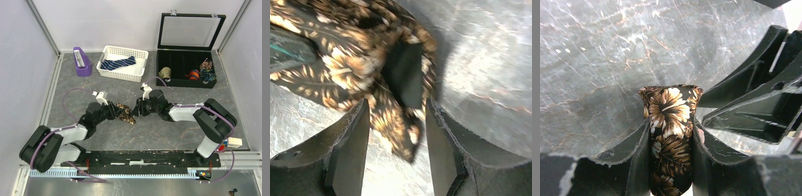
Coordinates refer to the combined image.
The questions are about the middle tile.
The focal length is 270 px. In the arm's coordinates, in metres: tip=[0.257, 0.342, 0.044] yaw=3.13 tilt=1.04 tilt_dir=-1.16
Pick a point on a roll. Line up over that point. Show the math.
Roll: pixel (337, 44)
Where the gripper would land: (429, 101)
Gap right in the image ≈ -0.016 m
Gap up in the image ≈ 0.033 m
Image right, in the arm's axes = (cos(yaw), sin(yaw)) = (cos(3.13), sin(3.13)) = (-1.000, 0.012)
Image up, in the arm's axes = (-sin(yaw), cos(yaw)) = (-0.012, -1.000)
Move = gap right × image right + gap up × image up = -0.016 × (-1.000, 0.012) + 0.033 × (-0.012, -1.000) = (0.016, -0.033) m
New position = tip + move = (0.257, 0.342) + (0.016, -0.033) = (0.273, 0.309) m
Length of the move = √(0.016² + (-0.033)²) = 0.037 m
Lined up before the move (within 0.02 m)? 0.037 ≥ 0.02, so no
